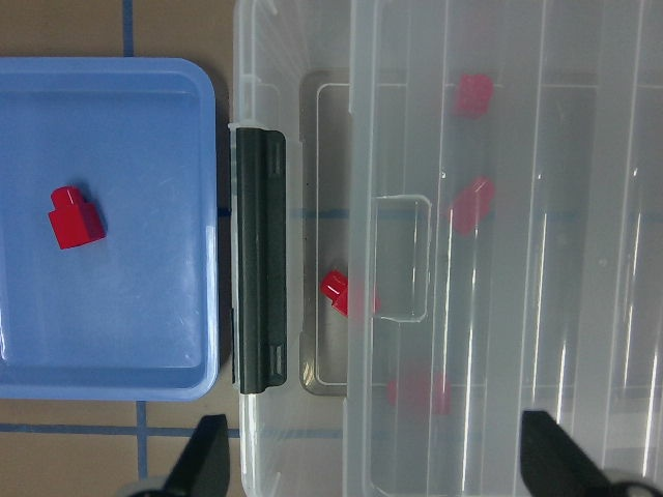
Q1. Tell me the distance from the viewpoint to the point at 13,369.
A1. I'd say 19.9 inches.

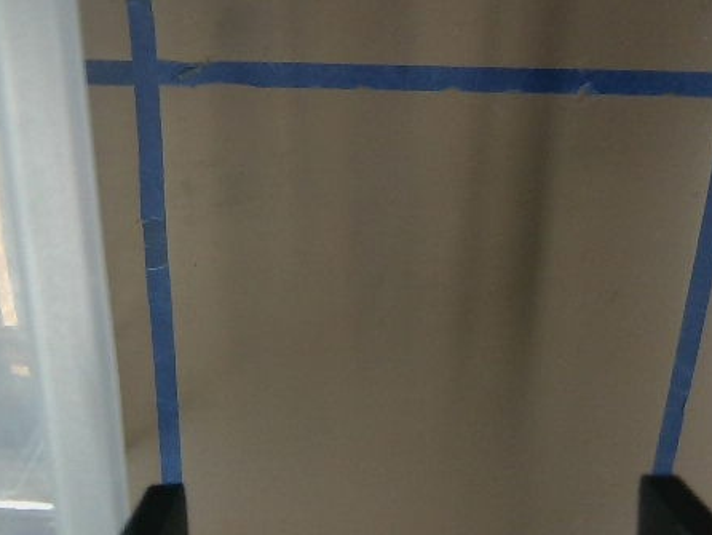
Q2. Tell me the distance from the viewpoint to the point at 308,408.
A2. I'd say 13.9 inches.

